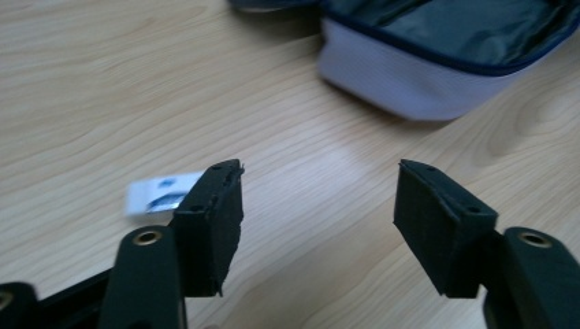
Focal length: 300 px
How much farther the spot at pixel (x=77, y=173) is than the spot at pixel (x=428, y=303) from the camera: 1.0 inches.
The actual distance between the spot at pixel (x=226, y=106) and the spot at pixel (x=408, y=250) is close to 5.0 inches.
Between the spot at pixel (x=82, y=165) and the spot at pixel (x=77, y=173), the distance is 0.2 inches.
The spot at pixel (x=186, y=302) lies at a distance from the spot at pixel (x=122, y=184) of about 2.7 inches.
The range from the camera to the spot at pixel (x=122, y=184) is 5.8 inches.
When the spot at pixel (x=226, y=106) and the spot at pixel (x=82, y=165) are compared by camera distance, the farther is the spot at pixel (x=226, y=106).
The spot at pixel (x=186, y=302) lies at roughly 4.7 inches from the camera.
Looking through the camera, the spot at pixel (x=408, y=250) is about 5.3 inches away.
